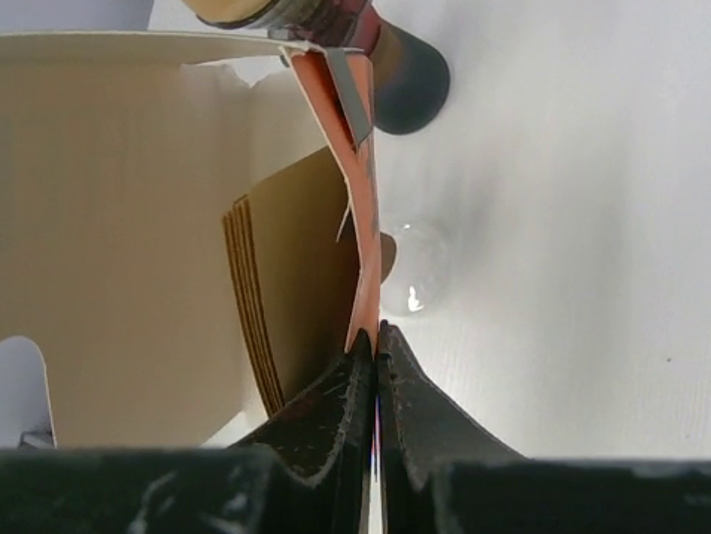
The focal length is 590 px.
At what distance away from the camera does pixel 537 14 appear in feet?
1.607

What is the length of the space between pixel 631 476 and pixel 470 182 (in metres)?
0.480

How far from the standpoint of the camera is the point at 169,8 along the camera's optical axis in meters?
0.839

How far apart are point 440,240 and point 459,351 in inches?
3.80

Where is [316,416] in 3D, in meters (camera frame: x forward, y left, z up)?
(0.088, 0.006, -0.022)

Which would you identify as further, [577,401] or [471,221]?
[471,221]

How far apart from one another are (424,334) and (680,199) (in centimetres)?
22.4

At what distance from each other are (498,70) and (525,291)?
19.8 cm

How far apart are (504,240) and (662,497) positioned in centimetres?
45.1

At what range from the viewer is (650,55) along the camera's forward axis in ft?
1.397

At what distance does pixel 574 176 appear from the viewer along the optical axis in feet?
1.456

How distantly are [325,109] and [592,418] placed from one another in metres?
0.386

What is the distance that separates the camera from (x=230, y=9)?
374 millimetres

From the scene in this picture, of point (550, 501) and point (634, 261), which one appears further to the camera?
point (634, 261)

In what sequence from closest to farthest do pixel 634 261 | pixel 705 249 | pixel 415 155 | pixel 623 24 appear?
pixel 705 249 < pixel 634 261 < pixel 623 24 < pixel 415 155

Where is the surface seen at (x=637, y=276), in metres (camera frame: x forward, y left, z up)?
(0.404, -0.201, -0.007)

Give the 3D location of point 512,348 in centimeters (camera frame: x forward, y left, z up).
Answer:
(44.9, -12.2, -6.3)

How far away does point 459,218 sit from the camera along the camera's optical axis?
0.497 meters

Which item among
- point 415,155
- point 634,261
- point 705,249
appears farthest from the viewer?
point 415,155

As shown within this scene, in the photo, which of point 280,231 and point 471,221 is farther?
point 471,221

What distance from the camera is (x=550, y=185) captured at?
45.4 centimetres

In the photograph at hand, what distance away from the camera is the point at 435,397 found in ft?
0.314

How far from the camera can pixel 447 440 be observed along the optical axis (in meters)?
0.078
